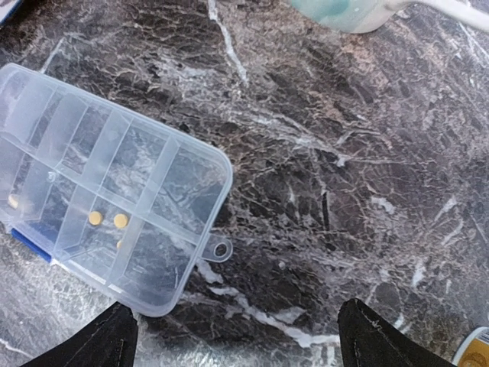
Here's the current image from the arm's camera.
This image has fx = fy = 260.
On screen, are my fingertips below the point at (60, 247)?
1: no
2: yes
2
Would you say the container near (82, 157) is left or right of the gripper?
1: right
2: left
2
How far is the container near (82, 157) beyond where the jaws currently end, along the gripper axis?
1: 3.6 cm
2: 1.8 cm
1
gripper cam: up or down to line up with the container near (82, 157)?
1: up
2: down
1
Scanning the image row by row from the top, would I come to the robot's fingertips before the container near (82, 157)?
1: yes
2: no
2
